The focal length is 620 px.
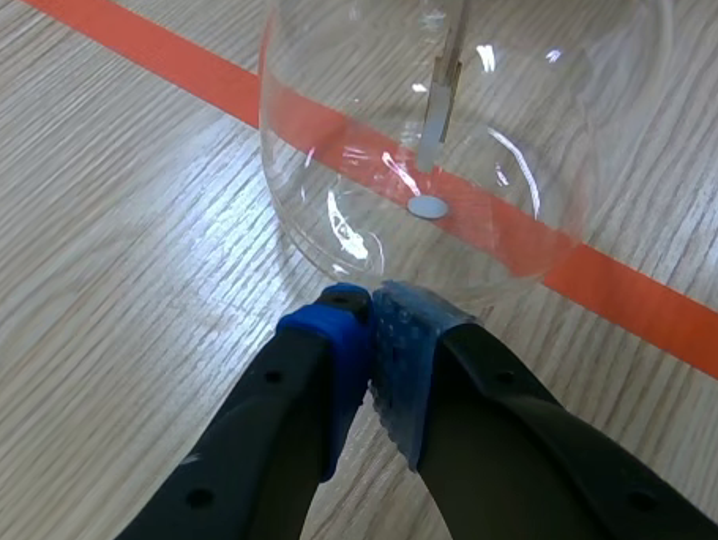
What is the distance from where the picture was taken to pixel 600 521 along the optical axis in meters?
0.065

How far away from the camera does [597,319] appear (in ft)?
0.589

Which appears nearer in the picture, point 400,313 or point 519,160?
point 400,313

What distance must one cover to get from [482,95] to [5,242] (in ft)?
0.527

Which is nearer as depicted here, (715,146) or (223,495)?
(223,495)

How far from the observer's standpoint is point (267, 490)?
7.0 centimetres

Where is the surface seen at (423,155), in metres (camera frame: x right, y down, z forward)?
(0.020, -0.037, 0.201)

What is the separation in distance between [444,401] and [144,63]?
17.8 centimetres

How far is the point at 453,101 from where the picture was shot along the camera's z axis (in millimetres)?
214

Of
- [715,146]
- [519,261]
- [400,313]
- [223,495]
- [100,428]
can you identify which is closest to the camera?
[223,495]

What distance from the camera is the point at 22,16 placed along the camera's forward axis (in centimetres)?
23.1

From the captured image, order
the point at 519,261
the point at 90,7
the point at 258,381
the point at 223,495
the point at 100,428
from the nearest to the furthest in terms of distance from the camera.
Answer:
the point at 223,495 → the point at 258,381 → the point at 100,428 → the point at 519,261 → the point at 90,7

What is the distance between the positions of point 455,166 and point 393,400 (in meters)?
0.102

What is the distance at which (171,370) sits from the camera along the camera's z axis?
16.6cm

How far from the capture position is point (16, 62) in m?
0.219

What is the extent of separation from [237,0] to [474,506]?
0.693 ft

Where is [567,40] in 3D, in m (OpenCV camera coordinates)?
(0.077, -0.085, 0.236)

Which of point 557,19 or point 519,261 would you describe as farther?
point 557,19

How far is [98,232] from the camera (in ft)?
0.609

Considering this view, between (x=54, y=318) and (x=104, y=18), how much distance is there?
0.126 m

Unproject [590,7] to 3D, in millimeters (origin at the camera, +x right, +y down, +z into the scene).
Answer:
(89, -101, 245)

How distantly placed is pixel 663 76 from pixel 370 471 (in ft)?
0.577

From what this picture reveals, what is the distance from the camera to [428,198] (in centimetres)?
19.3
